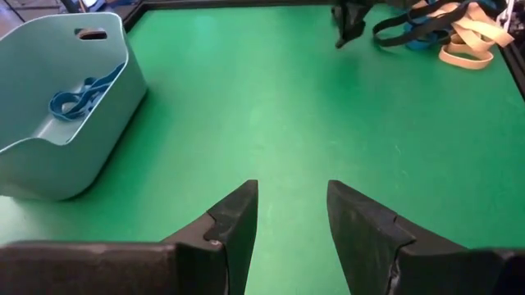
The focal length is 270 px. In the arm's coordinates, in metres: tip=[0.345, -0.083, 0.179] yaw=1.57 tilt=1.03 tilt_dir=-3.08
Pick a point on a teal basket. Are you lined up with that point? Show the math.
Teal basket: pixel (55, 150)
Where the gripper would land if it went straight down: (296, 289)
Gap right in the picture ≈ -0.252 m
Gap up in the picture ≈ 0.127 m
Picture right, in the arm's axes = (cos(yaw), sin(yaw)) = (cos(1.57), sin(1.57)) = (0.001, 1.000)
Picture up, in the arm's axes = (-sin(yaw), cos(yaw)) = (-1.000, 0.001)
Move = gap right · picture right + gap up · picture up = -0.252 · (0.001, 1.000) + 0.127 · (-1.000, 0.001) = (-0.127, -0.252) m
New position = tip + move = (0.345, -0.083) + (-0.127, -0.252) = (0.218, -0.335) m
Distance to move = √((-0.127)² + (-0.252)²) = 0.282 m
Lined up (within 0.02 m)? 0.282 ≥ 0.02, so no
